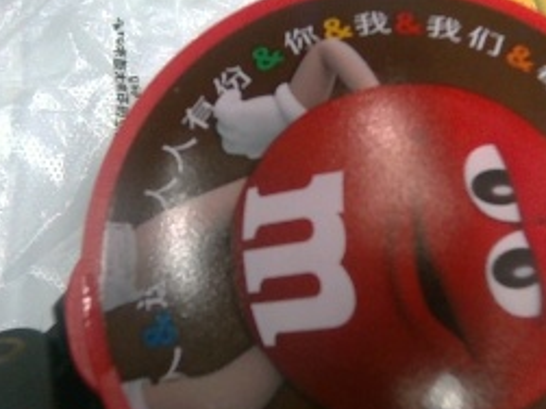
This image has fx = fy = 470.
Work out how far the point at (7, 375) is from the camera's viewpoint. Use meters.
0.051 meters
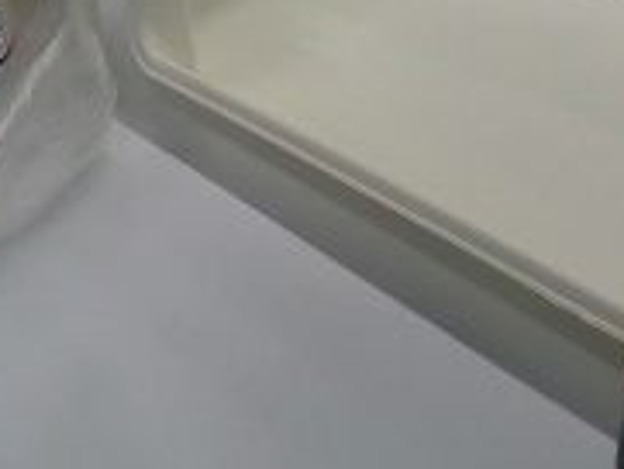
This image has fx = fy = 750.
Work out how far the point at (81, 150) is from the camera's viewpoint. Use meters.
0.209 meters
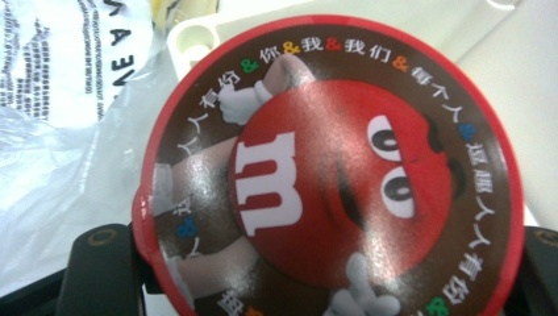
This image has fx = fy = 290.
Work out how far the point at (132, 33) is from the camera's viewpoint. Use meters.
0.199 meters
